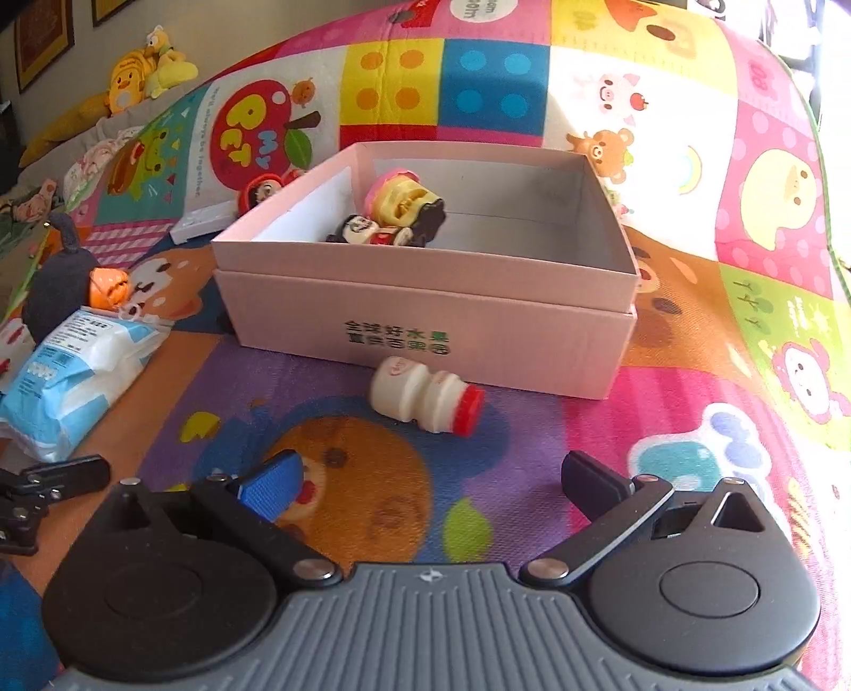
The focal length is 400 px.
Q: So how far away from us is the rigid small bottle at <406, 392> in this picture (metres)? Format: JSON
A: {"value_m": 0.158}
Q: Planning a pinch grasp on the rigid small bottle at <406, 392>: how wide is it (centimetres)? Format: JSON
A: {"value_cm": 2.2}
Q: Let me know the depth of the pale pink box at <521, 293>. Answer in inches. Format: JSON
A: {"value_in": 5.8}
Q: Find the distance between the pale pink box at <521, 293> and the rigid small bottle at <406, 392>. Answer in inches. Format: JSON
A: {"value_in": 2.3}
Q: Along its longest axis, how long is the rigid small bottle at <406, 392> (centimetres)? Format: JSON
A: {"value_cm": 4.6}
